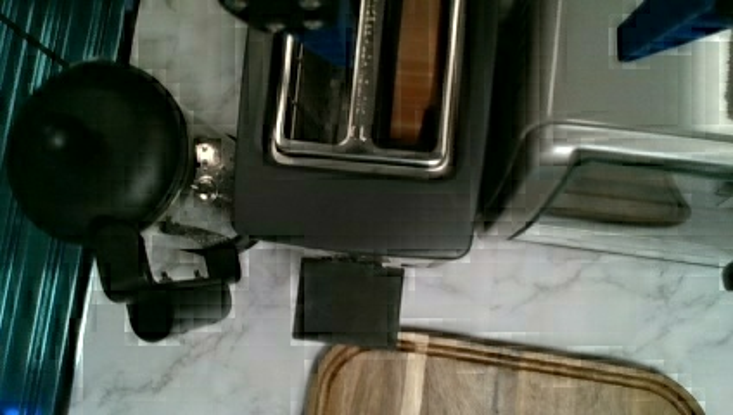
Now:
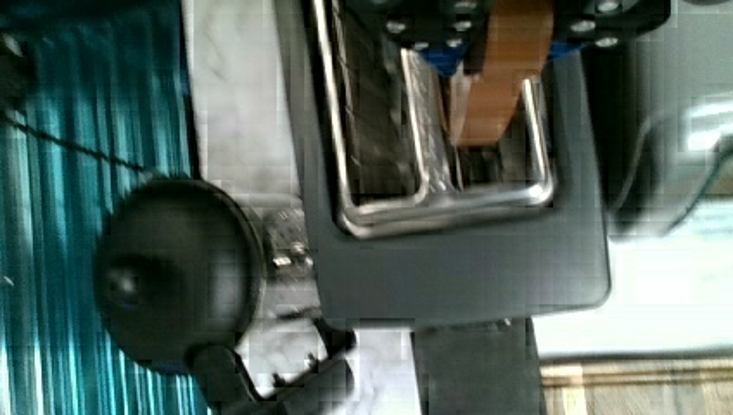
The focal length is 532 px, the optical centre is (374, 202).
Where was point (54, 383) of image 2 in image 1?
out of view
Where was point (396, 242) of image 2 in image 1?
[311, 175]
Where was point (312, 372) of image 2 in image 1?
[194, 282]
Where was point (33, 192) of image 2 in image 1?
out of view
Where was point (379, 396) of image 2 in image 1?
[245, 335]
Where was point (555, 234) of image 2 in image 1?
[439, 198]
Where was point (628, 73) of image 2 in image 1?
[523, 86]
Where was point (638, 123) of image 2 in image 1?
[522, 128]
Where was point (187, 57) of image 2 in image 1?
out of view
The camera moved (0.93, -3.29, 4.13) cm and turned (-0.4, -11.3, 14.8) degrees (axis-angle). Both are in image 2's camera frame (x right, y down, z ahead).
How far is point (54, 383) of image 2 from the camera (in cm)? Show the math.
Same point in image 1: out of view, so can't triangulate
Depth by eye ≈ 53.0 cm
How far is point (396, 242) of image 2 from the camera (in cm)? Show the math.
Same point in image 1: (311, 175)
Lens distortion: small
With the camera's turn undone = (311, 175) rotated by (0.4, 11.3, -14.8) degrees = (410, 175)
Shift in y = 175 - 242 = -67 px
Pixels from centre = 175 - 202 = -27 px
Depth = (focal length * move down - pixels from centre * move ahead) / shift = (532 * (-3.29) - (-27) * 4.13) / (-67) = (-1750.28 - (-111.51)) / (-67) = -1638.77 / (-67) = 24.5 cm
